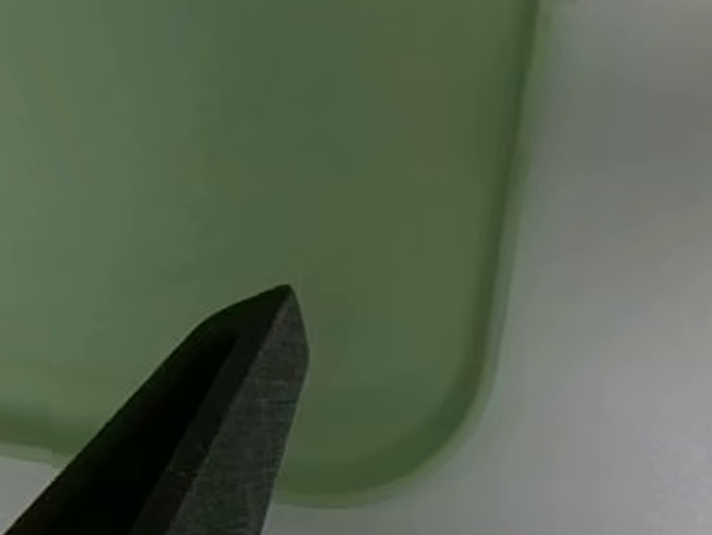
depth from camera for point x=509, y=111
(A) 155 mm (B) 253 mm (C) 674 mm (D) 413 mm
B
Estimate how far from the lens point x=235, y=210 is.
(A) 436 mm (B) 266 mm
B
Checking: how far is point x=333, y=313 from my camera right now?
(A) 261 mm (B) 527 mm
A
the camera and point x=322, y=524 more than 200 mm apart?
(A) No (B) Yes
B
What is the depth value of point x=84, y=71?
(A) 113 mm (B) 73 mm (C) 175 mm (D) 272 mm
D
Looking at this photo, what's the depth of point x=67, y=65?
(A) 1228 mm (B) 128 mm (C) 273 mm (D) 579 mm
C
From point x=69, y=67, how far is point x=333, y=313?
(A) 35 mm (B) 16 mm (C) 8 mm (D) 73 mm
D
